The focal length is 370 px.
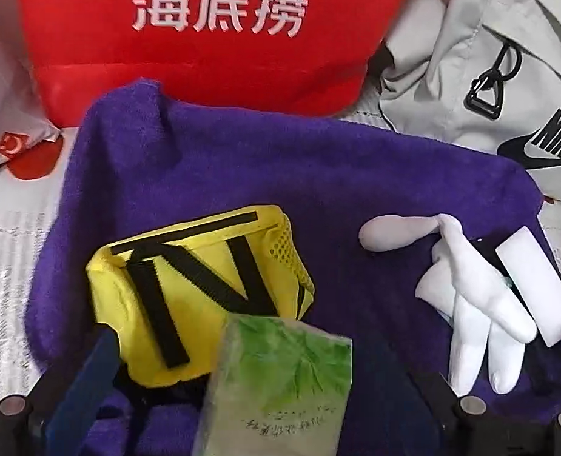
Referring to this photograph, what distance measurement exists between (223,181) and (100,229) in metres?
0.08

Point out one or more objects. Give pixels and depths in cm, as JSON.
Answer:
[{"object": "white plush rabbit", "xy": [480, 294], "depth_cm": 18.6}, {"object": "green tissue pack", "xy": [279, 410], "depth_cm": 12.6}, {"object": "grey Nike bag", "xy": [503, 75], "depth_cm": 23.1}, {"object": "purple towel", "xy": [308, 184], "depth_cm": 23.8}, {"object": "white sponge block", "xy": [536, 288], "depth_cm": 20.2}]

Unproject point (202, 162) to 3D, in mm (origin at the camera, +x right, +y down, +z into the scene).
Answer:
(-47, -40, 219)

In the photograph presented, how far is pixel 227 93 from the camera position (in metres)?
0.23

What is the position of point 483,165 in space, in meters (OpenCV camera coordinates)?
(0.169, -0.051, 0.272)

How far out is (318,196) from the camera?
23.6 centimetres

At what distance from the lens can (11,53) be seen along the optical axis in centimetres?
17.3

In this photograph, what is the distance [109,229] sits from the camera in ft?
0.59

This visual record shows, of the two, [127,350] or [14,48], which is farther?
[14,48]

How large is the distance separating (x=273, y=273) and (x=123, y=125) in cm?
11.4

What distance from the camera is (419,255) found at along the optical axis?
0.774ft

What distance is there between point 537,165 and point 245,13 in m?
0.28

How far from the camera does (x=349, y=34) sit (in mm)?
209

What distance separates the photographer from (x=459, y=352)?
0.626ft

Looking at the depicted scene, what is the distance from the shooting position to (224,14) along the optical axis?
0.18m

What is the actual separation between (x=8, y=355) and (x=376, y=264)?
214 millimetres

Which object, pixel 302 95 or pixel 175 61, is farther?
pixel 302 95

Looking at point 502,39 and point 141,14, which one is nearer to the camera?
point 141,14
